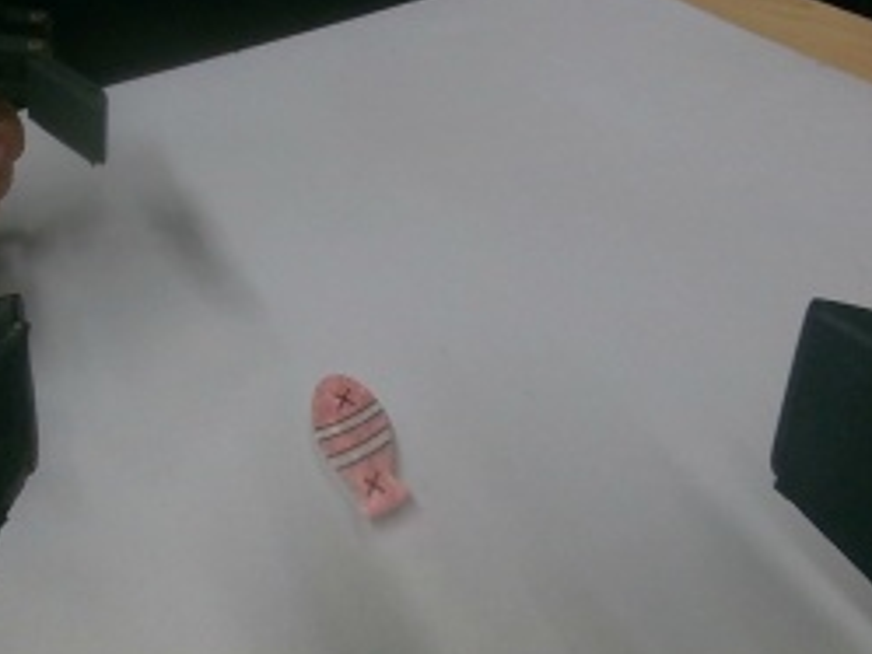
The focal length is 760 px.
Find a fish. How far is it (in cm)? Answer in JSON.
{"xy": [355, 435], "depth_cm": 24.3}
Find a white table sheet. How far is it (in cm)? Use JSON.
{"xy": [509, 201], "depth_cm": 32.7}
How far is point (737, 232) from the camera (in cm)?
29.6
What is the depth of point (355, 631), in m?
0.198
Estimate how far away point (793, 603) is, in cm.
19.1
